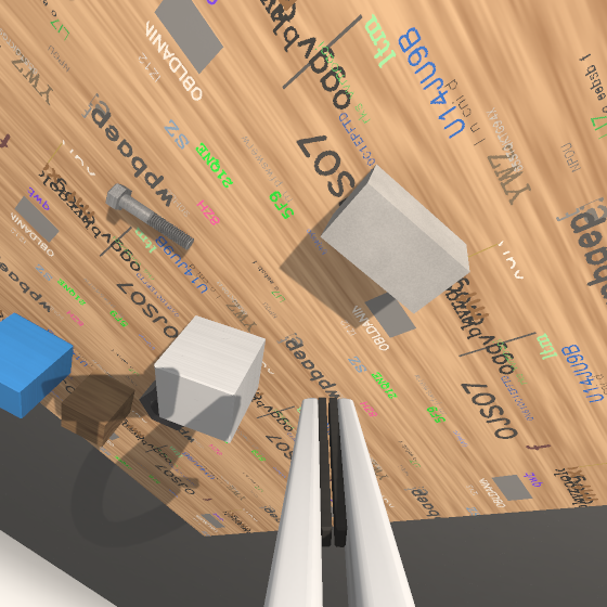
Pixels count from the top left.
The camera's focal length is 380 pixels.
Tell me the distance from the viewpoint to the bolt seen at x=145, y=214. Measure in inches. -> 8.1 inches
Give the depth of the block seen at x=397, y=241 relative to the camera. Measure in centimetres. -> 15.7 centimetres
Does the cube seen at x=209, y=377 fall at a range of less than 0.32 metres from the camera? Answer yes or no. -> yes
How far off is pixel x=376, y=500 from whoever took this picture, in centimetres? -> 8.2 centimetres
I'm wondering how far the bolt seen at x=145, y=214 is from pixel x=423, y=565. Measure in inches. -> 77.2 inches
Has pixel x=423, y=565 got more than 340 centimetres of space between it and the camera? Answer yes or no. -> no
